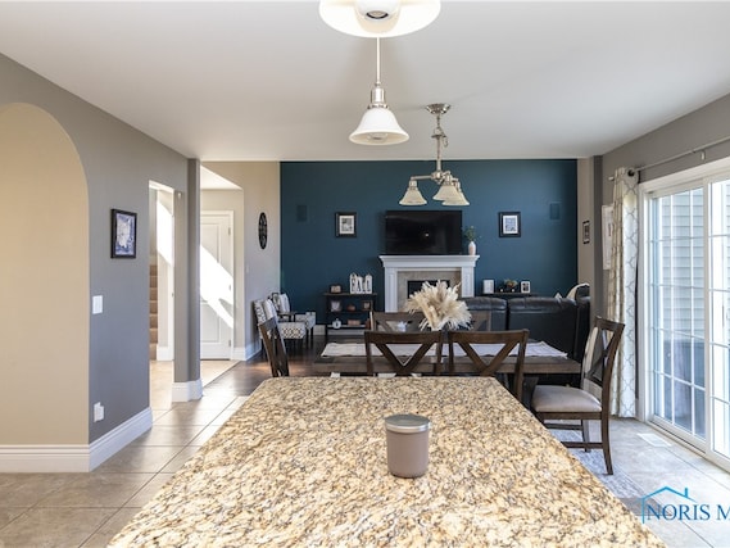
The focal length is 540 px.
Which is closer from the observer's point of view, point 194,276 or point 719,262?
point 719,262

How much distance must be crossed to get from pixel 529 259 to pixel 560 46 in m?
6.95

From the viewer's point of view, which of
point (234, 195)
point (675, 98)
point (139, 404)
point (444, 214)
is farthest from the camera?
point (444, 214)

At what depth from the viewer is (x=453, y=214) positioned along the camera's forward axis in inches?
360

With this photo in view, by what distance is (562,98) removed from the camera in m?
3.28

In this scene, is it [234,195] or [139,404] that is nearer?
[139,404]

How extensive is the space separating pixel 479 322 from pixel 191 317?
8.93ft

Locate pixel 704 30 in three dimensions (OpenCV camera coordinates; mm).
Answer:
(1472, -1056, 2325)

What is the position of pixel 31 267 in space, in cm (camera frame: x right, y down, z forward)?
(-208, -4, 336)

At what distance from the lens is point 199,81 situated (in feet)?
9.78

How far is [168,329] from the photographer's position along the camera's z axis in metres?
7.44

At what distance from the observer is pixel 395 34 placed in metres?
1.48

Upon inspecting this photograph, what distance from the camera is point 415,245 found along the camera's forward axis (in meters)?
9.18

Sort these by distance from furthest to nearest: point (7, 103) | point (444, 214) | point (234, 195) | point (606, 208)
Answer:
point (444, 214) > point (234, 195) > point (606, 208) > point (7, 103)

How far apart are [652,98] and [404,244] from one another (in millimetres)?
6045

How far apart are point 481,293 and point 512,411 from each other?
307 inches

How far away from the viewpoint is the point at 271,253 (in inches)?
351

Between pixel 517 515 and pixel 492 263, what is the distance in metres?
8.63

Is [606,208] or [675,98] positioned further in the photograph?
[606,208]

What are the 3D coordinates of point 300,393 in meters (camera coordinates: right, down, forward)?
(-0.21, 0.38, 1.73)

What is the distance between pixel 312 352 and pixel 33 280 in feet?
15.6

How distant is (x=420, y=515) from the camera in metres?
0.85

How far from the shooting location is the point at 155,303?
25.7ft
